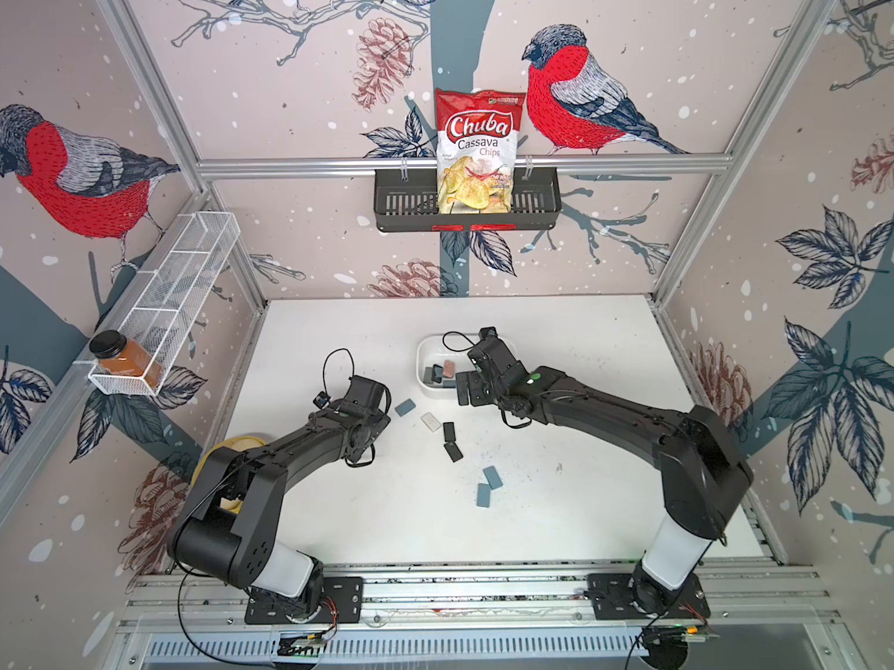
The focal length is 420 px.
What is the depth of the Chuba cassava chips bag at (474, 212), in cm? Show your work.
Edge pixels: (440, 212), (508, 213)
Physical span ≈ 14.7 cm
Span in pixels = √((508 - 440)² + (213 - 212)²) = 68 px
Depth = focal length × physical span / span in pixels = 420 × 14.7 / 68 = 90.8 cm
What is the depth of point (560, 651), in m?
0.70
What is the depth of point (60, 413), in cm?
58.6
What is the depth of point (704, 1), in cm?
74.7
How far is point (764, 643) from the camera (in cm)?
71.2
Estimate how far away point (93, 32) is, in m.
0.70
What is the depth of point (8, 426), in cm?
55.7
